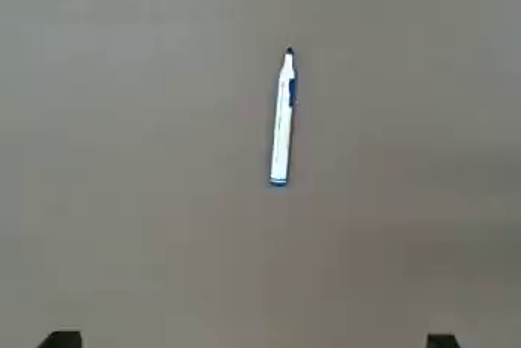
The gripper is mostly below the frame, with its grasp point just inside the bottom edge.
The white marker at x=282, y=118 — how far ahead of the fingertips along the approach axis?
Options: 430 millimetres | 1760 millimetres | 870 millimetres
430 millimetres
